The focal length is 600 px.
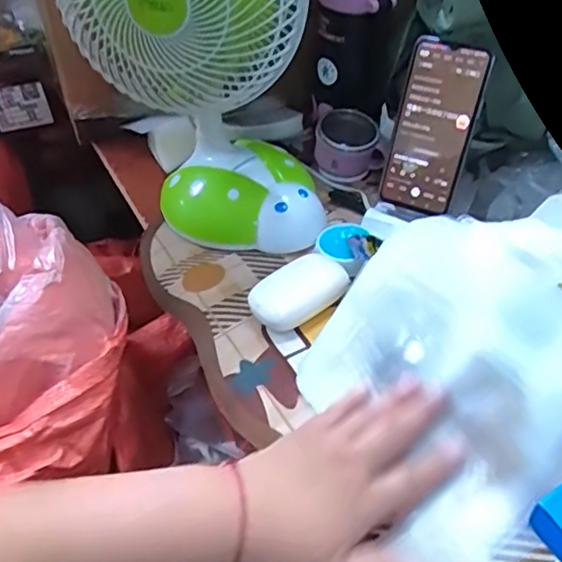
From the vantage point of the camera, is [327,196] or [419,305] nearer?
[419,305]

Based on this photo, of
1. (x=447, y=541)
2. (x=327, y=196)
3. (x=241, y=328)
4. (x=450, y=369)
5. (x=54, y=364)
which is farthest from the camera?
(x=327, y=196)

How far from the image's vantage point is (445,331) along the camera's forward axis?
44.3 centimetres

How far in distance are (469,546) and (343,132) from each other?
46.0 centimetres

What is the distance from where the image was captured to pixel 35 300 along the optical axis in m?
0.478

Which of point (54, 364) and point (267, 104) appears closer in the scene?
point (54, 364)

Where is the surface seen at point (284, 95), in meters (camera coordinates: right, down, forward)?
(0.004, -0.221, 0.713)

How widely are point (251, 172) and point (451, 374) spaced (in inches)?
12.16

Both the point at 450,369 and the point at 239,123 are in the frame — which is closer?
the point at 450,369

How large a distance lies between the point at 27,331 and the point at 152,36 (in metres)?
0.254

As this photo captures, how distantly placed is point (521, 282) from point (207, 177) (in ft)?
1.078

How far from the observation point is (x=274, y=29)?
0.481 m

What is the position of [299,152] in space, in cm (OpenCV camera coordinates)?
(2.3, -16.1, 75.6)

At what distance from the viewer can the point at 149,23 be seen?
478mm

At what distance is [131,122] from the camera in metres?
0.756

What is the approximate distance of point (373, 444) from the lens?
41.4 cm

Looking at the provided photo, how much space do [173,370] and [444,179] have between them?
34.6 cm

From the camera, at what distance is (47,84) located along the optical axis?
0.802 metres

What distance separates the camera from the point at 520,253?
0.447 meters

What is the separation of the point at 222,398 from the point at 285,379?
0.055 m

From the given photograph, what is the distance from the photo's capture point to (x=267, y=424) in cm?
46.8

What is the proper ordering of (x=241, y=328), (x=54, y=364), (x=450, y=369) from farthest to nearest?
(x=241, y=328)
(x=54, y=364)
(x=450, y=369)

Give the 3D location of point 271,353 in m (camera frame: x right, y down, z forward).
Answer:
(-0.008, 0.062, 0.515)
